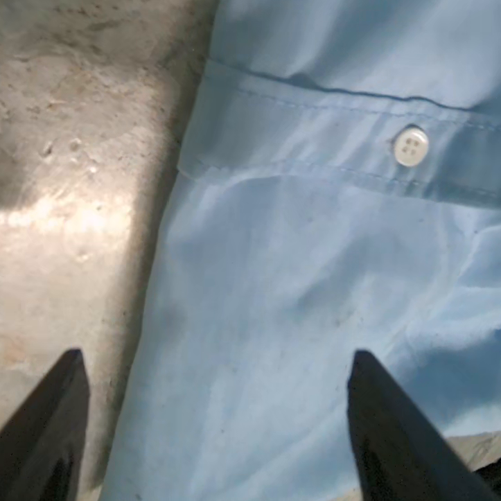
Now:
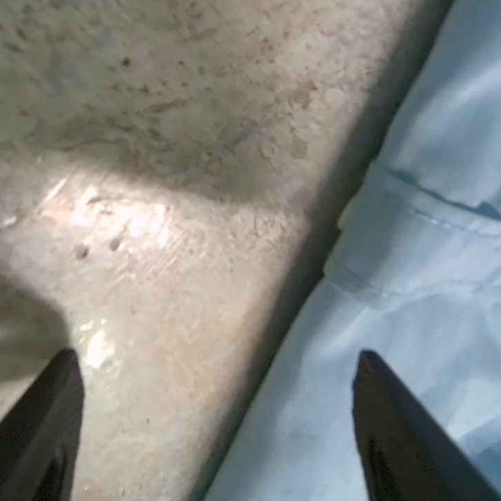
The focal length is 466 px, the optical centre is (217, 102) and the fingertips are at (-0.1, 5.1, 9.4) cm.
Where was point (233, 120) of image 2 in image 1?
[162, 40]
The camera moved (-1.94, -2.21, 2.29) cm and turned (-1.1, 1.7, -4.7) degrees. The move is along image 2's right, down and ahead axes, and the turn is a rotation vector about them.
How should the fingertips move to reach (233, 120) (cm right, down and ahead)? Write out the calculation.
Same point in image 1: (162, 40)
Lens distortion: small
With the camera's turn undone = (162, 40) rotated by (1.1, -1.7, 4.7) degrees = (153, 26)
Disparity in y = 26 − 120 = -94 px
Pixels from centre = 26 − 102 = -76 px
Depth = (focal length × move down − pixels from centre × move ahead) / disparity = (466 × (-2.21) − (-76) × 2.29) / (-94) = (-1029.86 − (-174.04)) / (-94) = -855.82 / (-94) = 9.1 cm
Right of the camera = (x − centre x) × depth / focal length = (233 − 217) × 9.1 / 466 = 0.3 cm
Down from the camera = (y − centre y) × depth / focal length = (120 − 102) × 9.1 / 466 = 0.4 cm
From the fingertips = (right, down, depth) − fingertips = (0.3, 0.4, 9.1) − (-0.1, 5.1, 9.4) = (0.4, -4.7, -0.3) cm
Between the fingers? no
